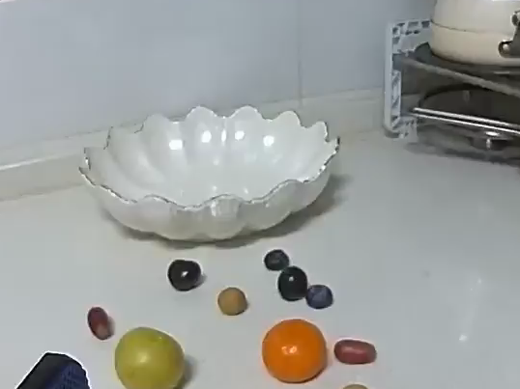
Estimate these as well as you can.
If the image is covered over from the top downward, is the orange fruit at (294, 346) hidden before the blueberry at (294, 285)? no
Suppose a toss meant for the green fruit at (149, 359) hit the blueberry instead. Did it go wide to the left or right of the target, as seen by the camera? right
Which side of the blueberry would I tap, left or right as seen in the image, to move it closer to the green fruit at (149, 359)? right
